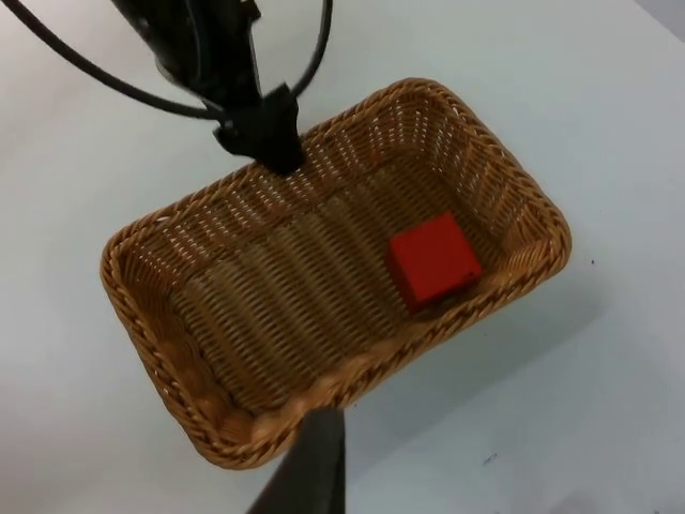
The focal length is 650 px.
What's the z-distance of pixel (89, 170) from the camera in millimetres? Digits only.

560

From the camera, how far is pixel (652, 67) in millimetres? Digits only.

583

Say the depth of pixel (574, 497). Measure in millimetres. Digits only.

442

Which of pixel (356, 80) and pixel (42, 459) is the camera farther from?

pixel (356, 80)

Looking at this photo, what's the depth of pixel (214, 390) in millimetres? Digits only.

456

If I'm looking through this camera, how far away is pixel (270, 118) in millimetres? Digits only.

398

Not the pixel distance, the real one: how far is pixel (652, 67) from pixel (214, 390) in millimetres? Digits only.

467

